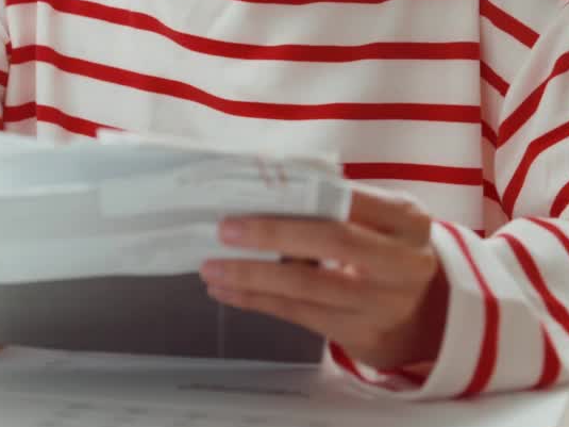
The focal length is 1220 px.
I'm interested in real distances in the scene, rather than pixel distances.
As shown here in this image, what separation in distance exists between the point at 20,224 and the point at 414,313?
0.63 feet

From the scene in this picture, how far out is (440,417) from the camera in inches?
23.0

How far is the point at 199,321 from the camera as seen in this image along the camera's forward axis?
63 centimetres

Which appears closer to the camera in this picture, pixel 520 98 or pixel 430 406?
pixel 430 406

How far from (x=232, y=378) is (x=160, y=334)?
0.15 ft

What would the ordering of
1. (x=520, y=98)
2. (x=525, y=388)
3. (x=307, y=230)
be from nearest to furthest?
(x=307, y=230)
(x=525, y=388)
(x=520, y=98)

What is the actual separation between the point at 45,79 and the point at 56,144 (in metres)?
0.56

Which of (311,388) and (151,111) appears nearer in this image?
(311,388)

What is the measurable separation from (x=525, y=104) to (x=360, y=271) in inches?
17.6

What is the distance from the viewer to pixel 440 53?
3.33 ft

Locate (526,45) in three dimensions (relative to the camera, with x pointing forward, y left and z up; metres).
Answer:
(0.98, -0.19, 0.13)

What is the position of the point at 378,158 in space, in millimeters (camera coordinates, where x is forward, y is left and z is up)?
(1025, -78, 46)

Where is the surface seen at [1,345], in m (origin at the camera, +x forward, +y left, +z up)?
(0.72, 0.17, -0.08)

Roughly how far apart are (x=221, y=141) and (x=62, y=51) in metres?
0.18

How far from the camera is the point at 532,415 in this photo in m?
0.59

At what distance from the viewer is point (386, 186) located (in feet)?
3.35

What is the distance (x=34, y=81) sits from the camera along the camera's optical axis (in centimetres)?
109

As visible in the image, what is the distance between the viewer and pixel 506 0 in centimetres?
99

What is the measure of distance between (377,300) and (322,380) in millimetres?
93

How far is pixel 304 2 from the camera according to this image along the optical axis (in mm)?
1028

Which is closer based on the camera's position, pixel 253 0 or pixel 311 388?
pixel 311 388

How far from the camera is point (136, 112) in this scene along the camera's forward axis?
3.43 feet

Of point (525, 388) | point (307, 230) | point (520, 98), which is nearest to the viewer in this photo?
point (307, 230)
